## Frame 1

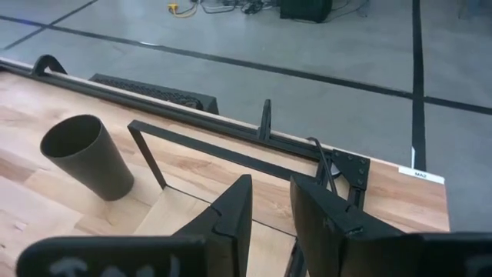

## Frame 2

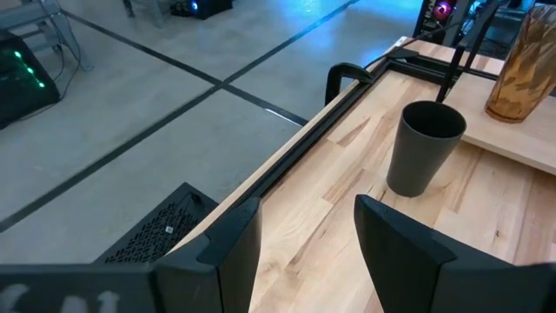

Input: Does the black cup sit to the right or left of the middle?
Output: right
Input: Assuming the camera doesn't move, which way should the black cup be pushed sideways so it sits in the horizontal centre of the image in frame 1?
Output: right
